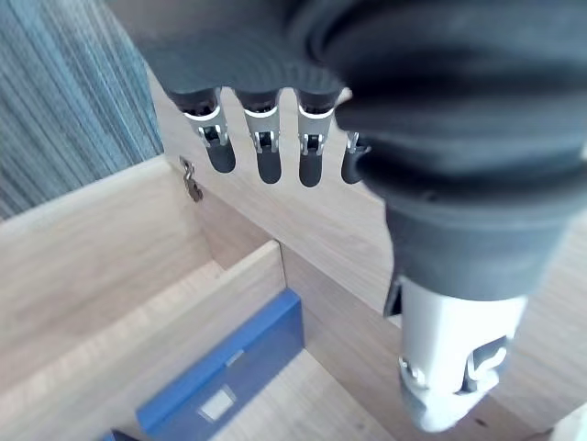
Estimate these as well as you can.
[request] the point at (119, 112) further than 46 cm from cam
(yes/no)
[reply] Yes
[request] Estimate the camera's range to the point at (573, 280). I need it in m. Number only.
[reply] 0.196
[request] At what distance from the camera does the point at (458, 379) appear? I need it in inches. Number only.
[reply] 3.8
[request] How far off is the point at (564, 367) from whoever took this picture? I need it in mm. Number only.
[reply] 221
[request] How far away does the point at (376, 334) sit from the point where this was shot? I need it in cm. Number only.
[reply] 37.4
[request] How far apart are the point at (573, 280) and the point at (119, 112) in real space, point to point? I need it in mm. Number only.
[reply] 768
